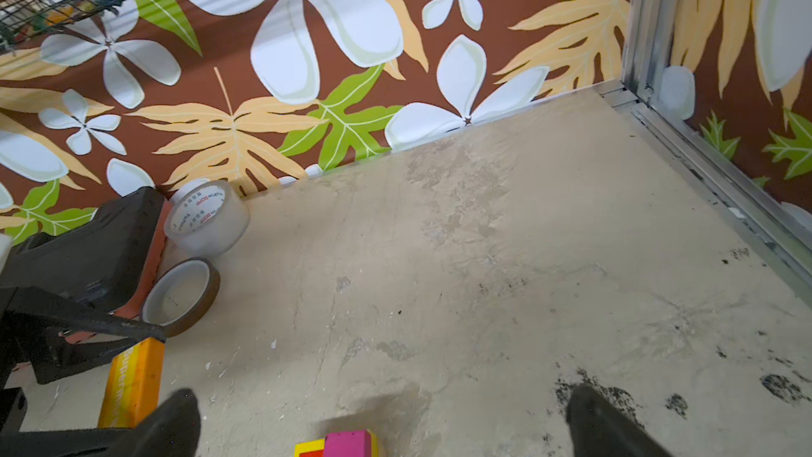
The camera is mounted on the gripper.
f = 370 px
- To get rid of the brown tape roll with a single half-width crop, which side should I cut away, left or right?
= left
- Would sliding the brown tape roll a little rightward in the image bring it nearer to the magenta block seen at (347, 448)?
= yes
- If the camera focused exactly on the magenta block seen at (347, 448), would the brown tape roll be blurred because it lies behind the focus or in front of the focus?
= behind the focus
